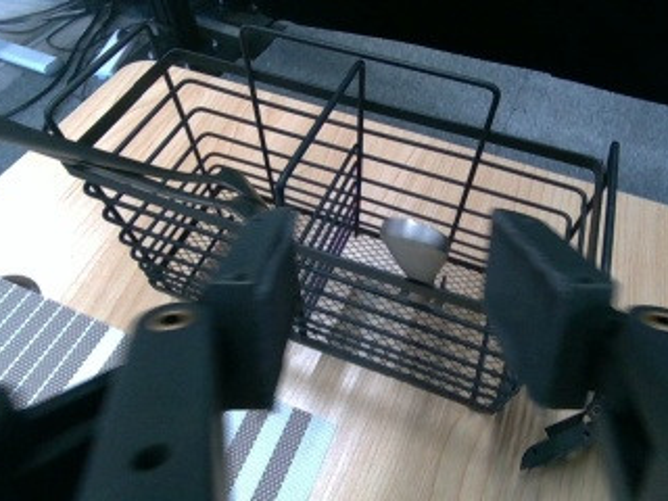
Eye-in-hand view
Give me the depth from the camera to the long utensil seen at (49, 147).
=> roughly 0.166 m
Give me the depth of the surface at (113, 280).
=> roughly 0.302 m
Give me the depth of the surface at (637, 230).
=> roughly 0.306 m
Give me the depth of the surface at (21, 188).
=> roughly 0.348 m
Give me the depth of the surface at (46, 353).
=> roughly 0.275 m
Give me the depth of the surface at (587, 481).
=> roughly 0.224 m
